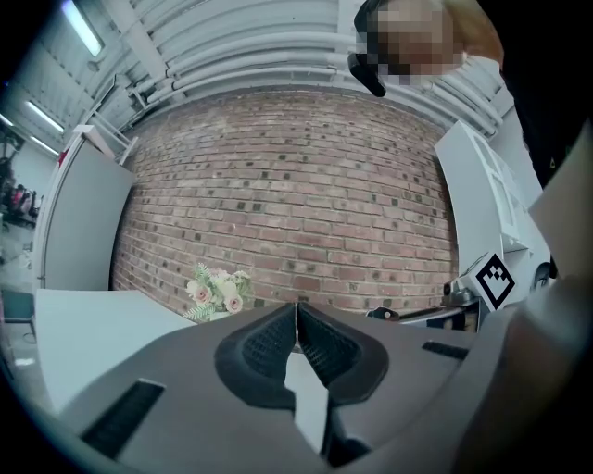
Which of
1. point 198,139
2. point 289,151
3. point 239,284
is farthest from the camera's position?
point 198,139

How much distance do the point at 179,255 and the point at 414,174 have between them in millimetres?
1404

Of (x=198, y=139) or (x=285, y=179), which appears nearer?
(x=285, y=179)

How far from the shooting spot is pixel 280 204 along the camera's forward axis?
0.635 metres

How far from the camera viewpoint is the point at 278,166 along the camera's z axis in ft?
2.242

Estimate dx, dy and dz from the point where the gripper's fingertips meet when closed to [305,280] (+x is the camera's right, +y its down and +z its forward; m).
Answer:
(0.029, 0.138, 0.448)

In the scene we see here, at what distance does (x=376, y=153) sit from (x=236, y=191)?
81.6cm

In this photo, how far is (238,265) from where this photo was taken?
58.3 cm

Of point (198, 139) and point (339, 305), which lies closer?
point (339, 305)

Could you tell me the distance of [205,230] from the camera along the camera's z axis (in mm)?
626

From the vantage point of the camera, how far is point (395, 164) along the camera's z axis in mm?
667

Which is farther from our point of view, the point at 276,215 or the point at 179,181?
the point at 179,181

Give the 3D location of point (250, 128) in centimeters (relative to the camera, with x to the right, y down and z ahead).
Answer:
(-30.1, -70.5, 76.8)

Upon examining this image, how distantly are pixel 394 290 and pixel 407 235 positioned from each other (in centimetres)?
27.0

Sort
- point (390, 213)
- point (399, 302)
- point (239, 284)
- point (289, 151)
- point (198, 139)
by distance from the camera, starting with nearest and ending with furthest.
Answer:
point (239, 284) < point (399, 302) < point (390, 213) < point (289, 151) < point (198, 139)

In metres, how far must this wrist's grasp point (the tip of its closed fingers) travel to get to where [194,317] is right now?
0.275

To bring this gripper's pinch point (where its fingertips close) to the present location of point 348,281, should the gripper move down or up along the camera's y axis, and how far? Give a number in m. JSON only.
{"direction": "down", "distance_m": 0.145}

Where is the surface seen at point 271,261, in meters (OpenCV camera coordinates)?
(-0.107, 0.114, 0.580)

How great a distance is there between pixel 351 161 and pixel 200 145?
99.5 cm

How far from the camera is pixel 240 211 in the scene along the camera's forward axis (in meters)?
0.636

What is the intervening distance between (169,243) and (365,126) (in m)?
1.415

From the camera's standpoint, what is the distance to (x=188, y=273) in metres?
0.584

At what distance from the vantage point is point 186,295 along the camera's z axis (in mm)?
560

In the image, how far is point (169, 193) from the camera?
69.5 cm

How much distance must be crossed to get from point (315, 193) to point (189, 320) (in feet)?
2.889

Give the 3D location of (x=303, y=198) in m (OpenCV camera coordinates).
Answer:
(0.034, -0.168, 0.636)

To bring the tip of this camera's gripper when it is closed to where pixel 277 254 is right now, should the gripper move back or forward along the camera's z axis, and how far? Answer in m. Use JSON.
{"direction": "forward", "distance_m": 0.476}
